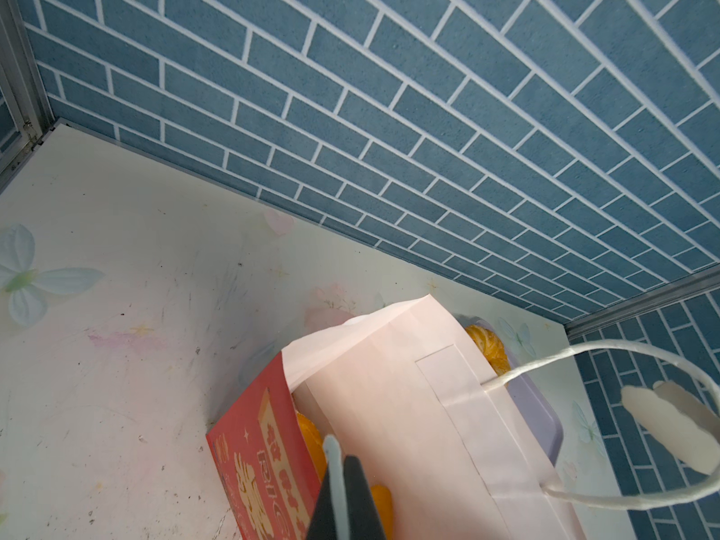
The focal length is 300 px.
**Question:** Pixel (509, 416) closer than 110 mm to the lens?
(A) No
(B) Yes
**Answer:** A

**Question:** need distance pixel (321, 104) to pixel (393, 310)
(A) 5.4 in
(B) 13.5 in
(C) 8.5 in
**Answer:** B

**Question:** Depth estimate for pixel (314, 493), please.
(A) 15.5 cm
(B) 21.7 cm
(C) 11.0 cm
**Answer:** C

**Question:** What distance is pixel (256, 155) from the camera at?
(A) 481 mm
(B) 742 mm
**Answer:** A

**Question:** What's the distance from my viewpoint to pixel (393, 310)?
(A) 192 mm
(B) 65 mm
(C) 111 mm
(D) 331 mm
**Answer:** A

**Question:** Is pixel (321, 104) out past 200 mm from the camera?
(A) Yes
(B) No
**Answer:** A

